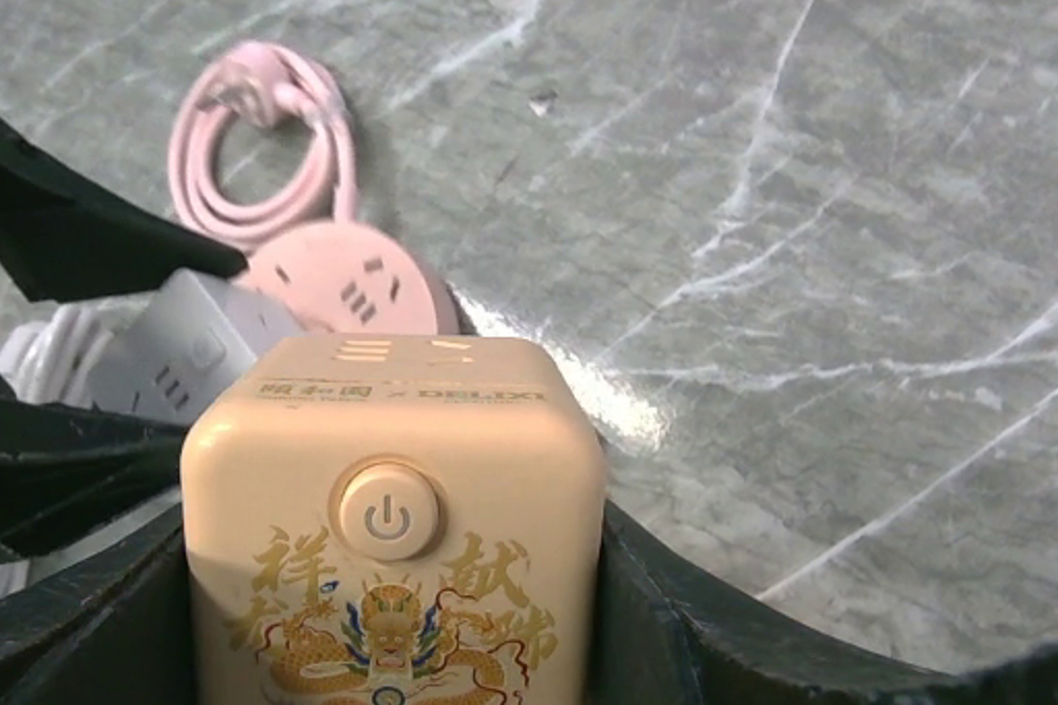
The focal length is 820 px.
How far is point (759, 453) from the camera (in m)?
0.290
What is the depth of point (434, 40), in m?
0.374
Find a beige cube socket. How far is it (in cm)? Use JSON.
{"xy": [395, 631], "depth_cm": 10.8}
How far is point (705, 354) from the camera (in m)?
0.303
